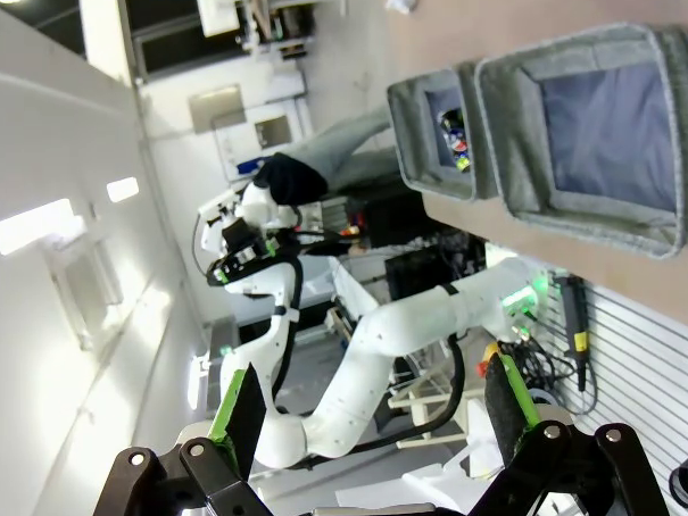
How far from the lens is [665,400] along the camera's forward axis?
21.24 inches

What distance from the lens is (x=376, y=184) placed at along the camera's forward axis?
7.083 feet

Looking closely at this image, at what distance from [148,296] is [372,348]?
3567mm

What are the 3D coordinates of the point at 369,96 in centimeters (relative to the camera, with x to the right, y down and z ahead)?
(21.1, -138.4, 337.6)

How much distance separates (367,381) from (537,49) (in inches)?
25.03

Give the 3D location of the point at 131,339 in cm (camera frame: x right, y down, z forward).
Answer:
(-171.7, 65.1, 302.1)

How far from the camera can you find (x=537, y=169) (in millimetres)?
529

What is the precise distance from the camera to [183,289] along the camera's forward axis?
5.267 metres

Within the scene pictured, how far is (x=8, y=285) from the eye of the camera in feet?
5.306

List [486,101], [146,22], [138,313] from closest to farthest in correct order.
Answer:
[486,101] → [138,313] → [146,22]

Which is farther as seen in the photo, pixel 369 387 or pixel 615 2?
pixel 369 387

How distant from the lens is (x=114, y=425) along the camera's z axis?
225.4 cm

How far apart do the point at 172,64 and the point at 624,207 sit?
225.68 inches

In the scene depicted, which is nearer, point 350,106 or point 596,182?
point 596,182

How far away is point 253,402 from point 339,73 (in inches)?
166.56

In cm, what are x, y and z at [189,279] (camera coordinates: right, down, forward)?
(-207.5, 27.9, 533.3)

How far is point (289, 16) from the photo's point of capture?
440.8 cm

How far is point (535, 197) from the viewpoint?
532 mm

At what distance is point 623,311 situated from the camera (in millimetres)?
625

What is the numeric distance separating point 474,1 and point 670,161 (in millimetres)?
402

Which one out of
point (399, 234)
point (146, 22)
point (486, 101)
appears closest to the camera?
point (486, 101)

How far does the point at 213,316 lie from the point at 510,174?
542.2 centimetres

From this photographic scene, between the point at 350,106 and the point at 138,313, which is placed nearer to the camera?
the point at 138,313
